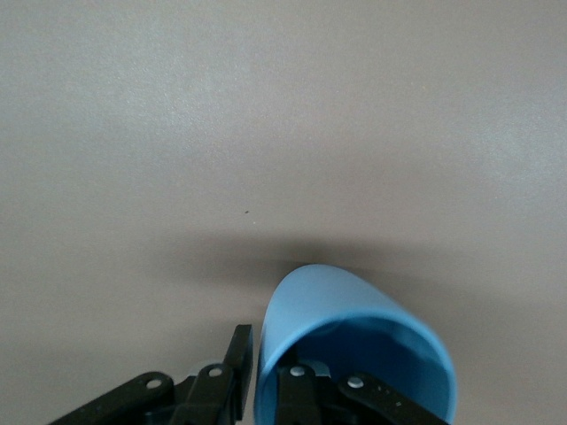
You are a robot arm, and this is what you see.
How far away does the spot at pixel 266,325 sit from the point where this was shot, in inches? Leave out the unit. 6.1
How far away does the spot at pixel 47,392 sit from the point where this was shot, in inches? Leave out the unit. 8.2
How far away does the spot at pixel 72,46 sit from the point where this was shot, in inches? Leave out the unit. 7.0
How far away does the spot at pixel 77,346 sit from the point where this was shot, in inches? Leave out the unit. 8.1
How far away does the spot at pixel 229,206 sit from the point where this was shot, in inches? Leave out the unit. 7.8
How far away does the spot at pixel 111,186 sit from the point where this was shot, in inches? Leave out the unit. 7.6
